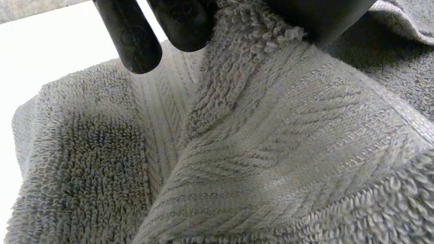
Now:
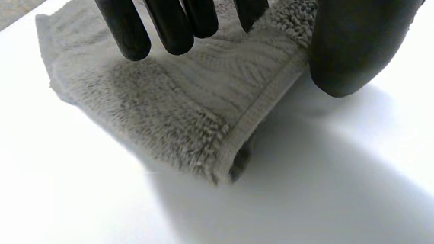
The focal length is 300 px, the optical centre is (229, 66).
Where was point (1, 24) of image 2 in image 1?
out of view
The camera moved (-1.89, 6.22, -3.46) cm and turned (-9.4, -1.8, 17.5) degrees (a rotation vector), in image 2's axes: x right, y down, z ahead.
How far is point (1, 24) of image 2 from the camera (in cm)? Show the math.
Match in image 1: out of view, so can't triangulate
Depth ≈ 55.1 cm
